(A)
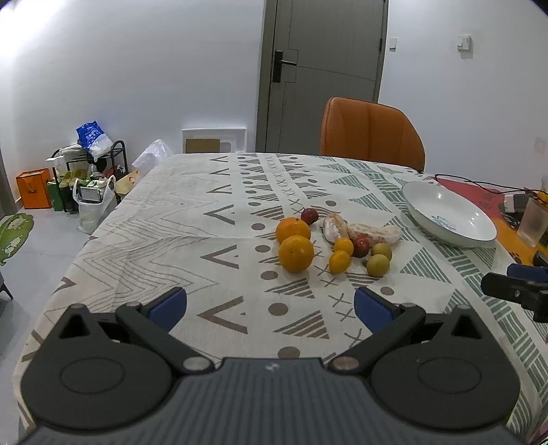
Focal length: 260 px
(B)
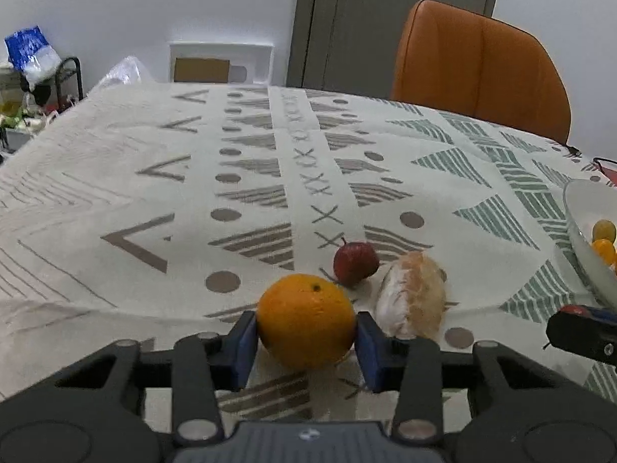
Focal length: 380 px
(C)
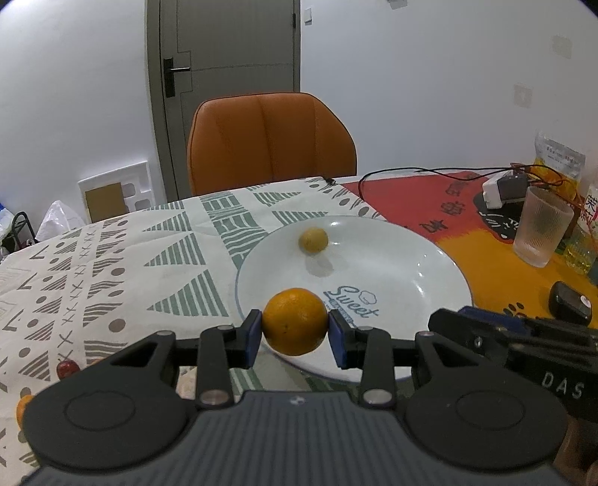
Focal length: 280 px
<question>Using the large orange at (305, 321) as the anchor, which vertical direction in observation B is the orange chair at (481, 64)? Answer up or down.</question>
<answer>up</answer>
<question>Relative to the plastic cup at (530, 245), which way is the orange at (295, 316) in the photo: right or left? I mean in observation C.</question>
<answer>left</answer>
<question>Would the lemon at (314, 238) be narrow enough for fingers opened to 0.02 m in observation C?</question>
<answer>nope</answer>
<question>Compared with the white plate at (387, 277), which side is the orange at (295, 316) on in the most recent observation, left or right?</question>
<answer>left</answer>
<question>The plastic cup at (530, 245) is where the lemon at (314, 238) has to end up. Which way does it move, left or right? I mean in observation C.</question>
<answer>right</answer>
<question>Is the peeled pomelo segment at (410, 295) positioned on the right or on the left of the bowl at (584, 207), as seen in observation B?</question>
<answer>left</answer>
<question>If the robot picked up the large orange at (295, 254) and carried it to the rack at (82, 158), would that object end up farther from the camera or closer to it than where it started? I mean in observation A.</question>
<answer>farther</answer>
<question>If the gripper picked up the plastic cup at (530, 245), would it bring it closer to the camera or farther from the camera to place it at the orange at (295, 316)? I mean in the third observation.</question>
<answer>closer</answer>
